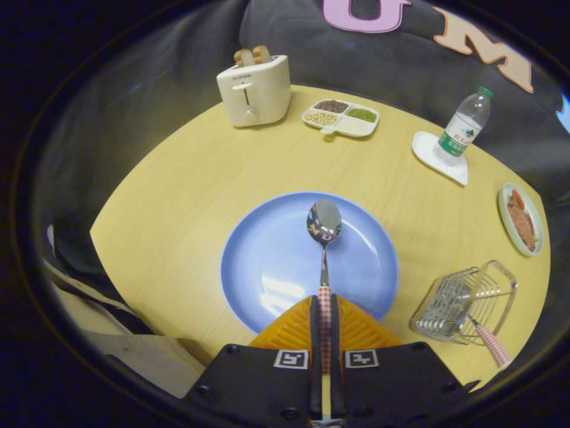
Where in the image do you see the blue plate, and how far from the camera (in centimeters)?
[263, 261], 24.0 centimeters

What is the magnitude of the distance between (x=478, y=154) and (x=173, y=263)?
749 mm

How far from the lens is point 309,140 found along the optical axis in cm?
36.3

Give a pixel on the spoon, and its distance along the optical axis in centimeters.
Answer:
(323, 229), 19.3 centimeters

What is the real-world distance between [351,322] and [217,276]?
0.207 metres

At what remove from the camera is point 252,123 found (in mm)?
388

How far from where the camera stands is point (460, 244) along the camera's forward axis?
0.217 metres

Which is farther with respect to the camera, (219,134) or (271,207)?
(219,134)

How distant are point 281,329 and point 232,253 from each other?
0.525 ft

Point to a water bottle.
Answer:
[465,128]

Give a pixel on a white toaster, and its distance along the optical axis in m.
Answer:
[254,89], 0.296 m

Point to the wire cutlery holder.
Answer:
(465,300)

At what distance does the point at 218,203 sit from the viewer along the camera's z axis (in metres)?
0.313

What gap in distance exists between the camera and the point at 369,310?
0.605 ft

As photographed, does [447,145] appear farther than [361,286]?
Yes

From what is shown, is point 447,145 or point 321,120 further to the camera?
point 321,120

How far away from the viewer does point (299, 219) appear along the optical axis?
0.859ft

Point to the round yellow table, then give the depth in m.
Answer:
[192, 178], 0.354 m

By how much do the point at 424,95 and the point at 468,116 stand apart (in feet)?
0.914

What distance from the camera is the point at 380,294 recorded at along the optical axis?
0.189m

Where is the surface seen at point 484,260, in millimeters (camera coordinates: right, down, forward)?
(335, 91, 190)

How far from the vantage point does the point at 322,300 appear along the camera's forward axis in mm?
129

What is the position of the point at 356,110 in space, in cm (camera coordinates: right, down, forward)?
(15.7, -29.5, 38.8)
